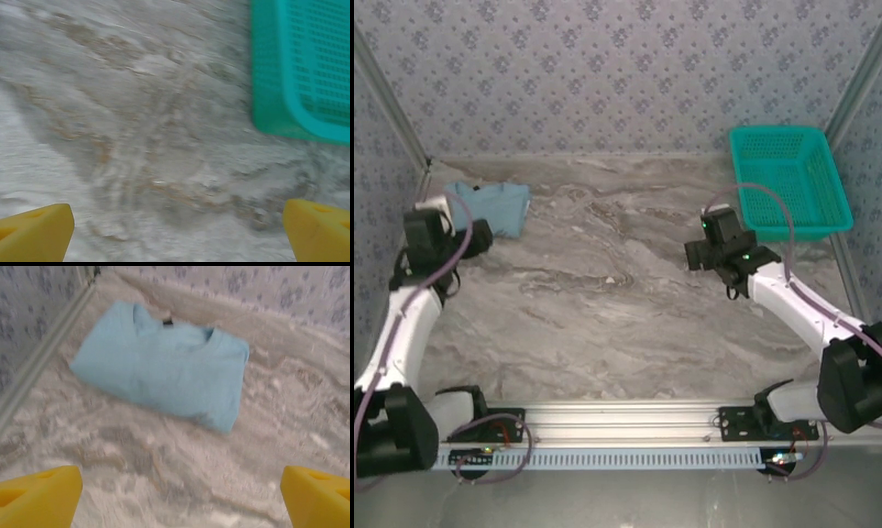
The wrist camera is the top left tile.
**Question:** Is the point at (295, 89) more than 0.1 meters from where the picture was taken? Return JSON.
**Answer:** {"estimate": true}

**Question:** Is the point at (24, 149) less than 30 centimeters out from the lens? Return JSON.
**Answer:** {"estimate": true}

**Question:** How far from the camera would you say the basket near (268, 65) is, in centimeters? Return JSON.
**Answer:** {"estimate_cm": 23.6}

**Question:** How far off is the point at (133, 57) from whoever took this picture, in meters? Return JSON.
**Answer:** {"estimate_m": 0.262}

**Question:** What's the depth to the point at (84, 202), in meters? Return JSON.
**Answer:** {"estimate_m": 0.205}

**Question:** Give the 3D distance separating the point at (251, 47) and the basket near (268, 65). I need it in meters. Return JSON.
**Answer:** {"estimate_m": 0.086}

